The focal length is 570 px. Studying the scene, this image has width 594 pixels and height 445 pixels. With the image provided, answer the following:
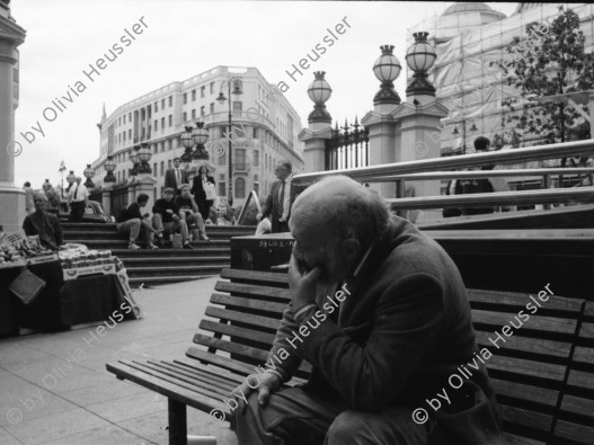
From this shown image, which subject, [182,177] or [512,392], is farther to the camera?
[182,177]

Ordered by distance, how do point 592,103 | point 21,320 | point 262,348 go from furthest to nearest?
point 592,103
point 21,320
point 262,348

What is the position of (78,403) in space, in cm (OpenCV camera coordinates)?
(-161, 134, 413)

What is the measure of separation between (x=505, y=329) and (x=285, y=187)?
24.1ft

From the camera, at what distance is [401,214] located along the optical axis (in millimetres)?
7678

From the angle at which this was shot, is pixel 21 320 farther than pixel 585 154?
Yes

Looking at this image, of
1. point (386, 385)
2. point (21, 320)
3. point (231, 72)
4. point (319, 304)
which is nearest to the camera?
point (386, 385)

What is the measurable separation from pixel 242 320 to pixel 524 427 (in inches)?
72.1

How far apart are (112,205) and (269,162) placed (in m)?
45.4

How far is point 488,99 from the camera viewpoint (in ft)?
90.8

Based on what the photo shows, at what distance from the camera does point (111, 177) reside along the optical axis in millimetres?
34424

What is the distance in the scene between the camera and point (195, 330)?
6.87 metres

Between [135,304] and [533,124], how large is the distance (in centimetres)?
1825

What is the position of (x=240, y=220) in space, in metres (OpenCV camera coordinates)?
(-2.06, -0.08, 20.67)

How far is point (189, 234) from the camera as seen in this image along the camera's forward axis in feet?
49.5

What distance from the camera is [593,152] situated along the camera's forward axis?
2792mm

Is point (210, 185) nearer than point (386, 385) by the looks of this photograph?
No

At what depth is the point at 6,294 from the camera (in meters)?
6.90

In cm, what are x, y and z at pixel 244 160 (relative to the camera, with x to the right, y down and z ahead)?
(-640, -748, 6829)

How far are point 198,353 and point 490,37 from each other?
1100 inches

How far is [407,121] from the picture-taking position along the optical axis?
45.8 ft

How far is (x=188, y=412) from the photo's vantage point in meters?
3.98

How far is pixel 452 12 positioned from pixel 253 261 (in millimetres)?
32790
